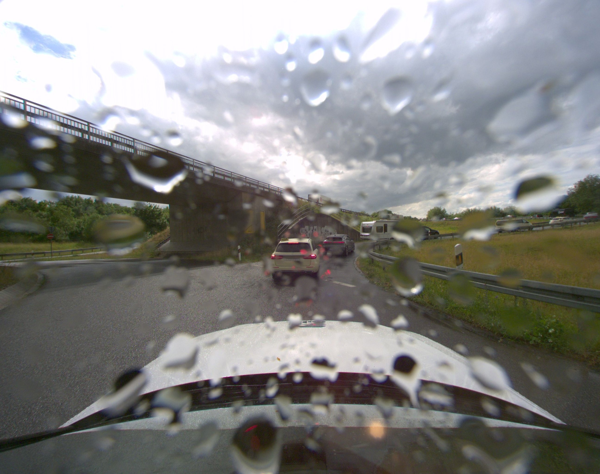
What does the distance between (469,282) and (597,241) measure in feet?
79.0

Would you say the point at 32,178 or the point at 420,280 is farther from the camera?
the point at 32,178

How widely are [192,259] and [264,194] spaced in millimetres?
11174

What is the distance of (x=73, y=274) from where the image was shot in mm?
10326

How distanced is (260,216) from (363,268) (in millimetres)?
10835

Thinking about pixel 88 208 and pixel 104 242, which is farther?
pixel 88 208

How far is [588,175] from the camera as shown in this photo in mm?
63431

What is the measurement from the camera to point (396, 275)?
7588 mm

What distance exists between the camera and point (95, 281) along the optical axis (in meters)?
8.44

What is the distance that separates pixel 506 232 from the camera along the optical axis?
97.3ft

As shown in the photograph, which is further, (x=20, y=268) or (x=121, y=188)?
(x=121, y=188)

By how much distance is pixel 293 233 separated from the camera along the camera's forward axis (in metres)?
23.3

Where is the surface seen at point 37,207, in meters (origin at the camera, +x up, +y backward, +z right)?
(7.66, -60.97, -72.37)

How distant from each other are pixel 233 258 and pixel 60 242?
2089 inches

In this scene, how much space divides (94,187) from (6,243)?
47328 mm

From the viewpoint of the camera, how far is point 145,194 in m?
19.1

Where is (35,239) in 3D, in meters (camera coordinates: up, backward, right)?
(-0.67, -43.86, -52.50)

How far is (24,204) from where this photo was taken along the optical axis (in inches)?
2407

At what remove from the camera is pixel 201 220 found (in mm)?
25618

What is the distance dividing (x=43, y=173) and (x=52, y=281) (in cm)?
780

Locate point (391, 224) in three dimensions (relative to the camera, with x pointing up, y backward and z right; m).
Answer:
(1.26, -26.19, 10.22)

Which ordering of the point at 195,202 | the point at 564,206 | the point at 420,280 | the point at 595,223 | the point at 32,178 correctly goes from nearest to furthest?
the point at 420,280, the point at 32,178, the point at 195,202, the point at 595,223, the point at 564,206

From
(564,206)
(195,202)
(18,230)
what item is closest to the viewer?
(195,202)
